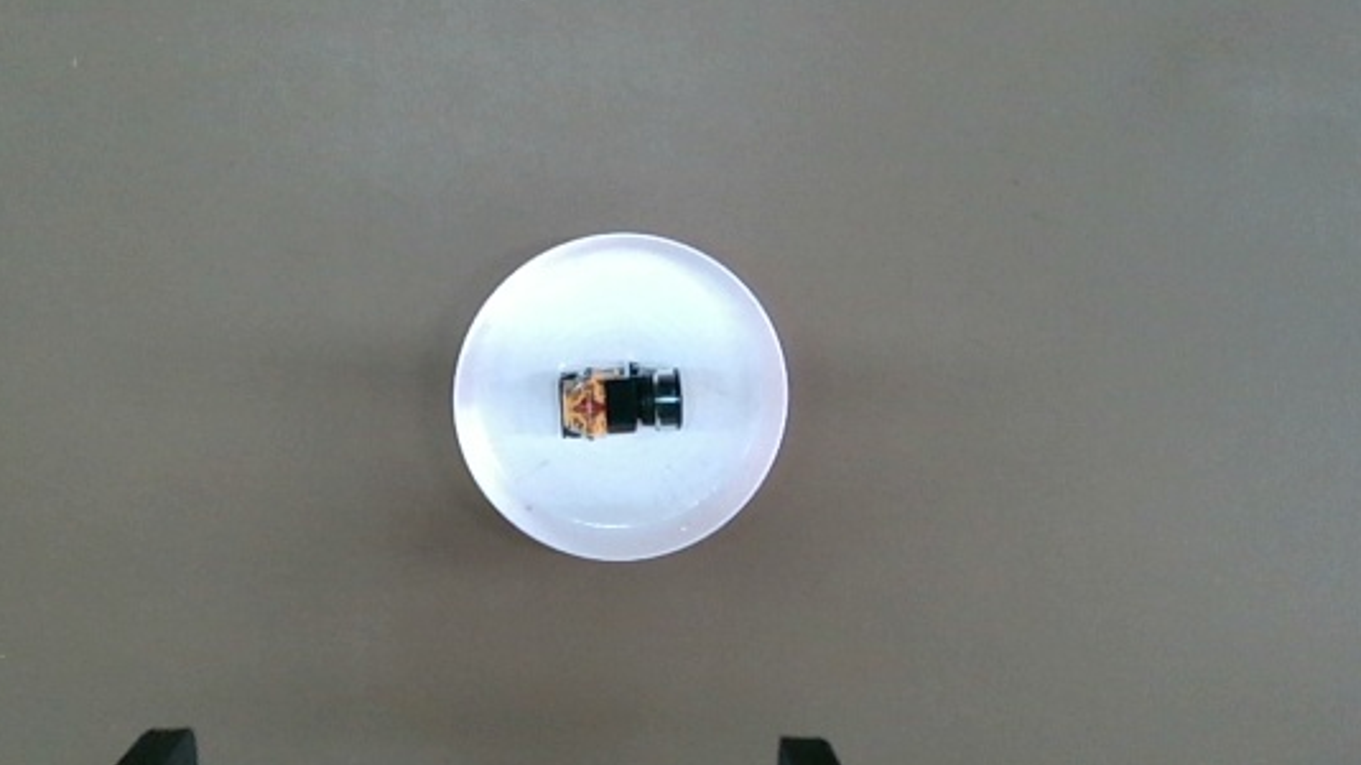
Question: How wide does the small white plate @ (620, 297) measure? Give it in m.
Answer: About 0.18 m.

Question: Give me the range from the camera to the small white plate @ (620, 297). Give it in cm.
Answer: Approximately 55 cm.

